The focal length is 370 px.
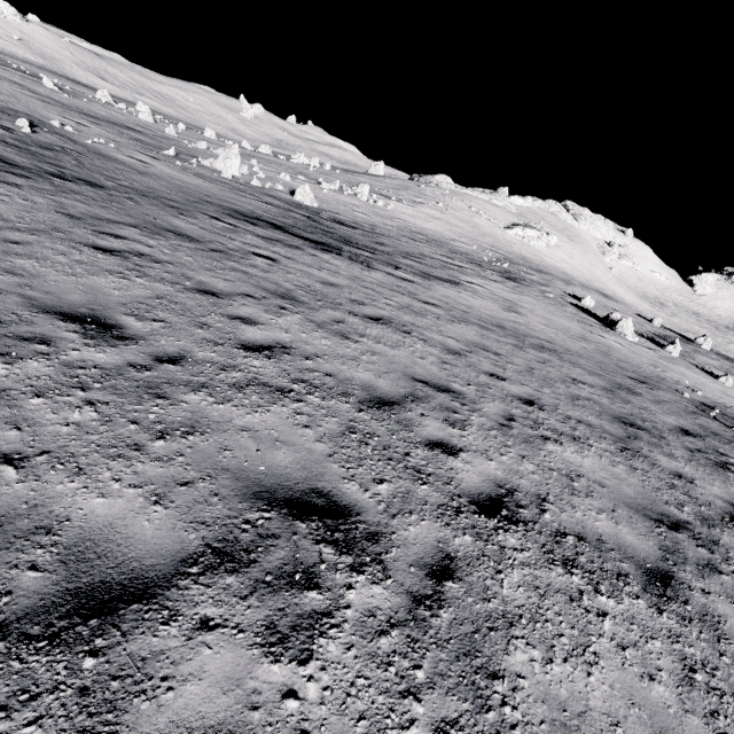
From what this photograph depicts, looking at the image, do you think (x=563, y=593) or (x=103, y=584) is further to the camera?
(x=563, y=593)

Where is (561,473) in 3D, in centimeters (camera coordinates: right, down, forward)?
(311, 170, 588)

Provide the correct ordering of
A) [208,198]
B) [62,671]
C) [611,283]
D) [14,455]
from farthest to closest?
[611,283] > [208,198] > [14,455] > [62,671]

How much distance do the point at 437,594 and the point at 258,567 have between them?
5.21ft

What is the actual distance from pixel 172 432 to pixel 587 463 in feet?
21.5

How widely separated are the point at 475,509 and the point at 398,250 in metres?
20.1

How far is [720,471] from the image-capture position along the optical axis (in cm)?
855

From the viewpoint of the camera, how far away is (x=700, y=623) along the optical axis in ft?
13.4

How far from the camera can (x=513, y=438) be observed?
6.31 metres

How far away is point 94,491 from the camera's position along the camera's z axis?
9.74 ft

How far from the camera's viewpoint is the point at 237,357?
5488mm

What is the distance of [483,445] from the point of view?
576 centimetres

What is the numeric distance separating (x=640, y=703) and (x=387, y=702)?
7.56 feet

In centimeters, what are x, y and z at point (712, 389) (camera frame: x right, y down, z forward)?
(1911, 124, 2028)

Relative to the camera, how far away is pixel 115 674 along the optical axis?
2098 millimetres

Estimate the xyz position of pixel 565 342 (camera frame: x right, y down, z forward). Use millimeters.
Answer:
(8760, -1085, 16156)

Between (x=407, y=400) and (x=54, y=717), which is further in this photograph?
(x=407, y=400)

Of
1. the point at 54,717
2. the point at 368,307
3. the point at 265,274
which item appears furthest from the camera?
the point at 368,307

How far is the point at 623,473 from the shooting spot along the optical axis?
666cm

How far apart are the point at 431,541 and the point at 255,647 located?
192 centimetres

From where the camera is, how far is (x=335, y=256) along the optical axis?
570 inches

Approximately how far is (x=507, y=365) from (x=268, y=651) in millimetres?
8921
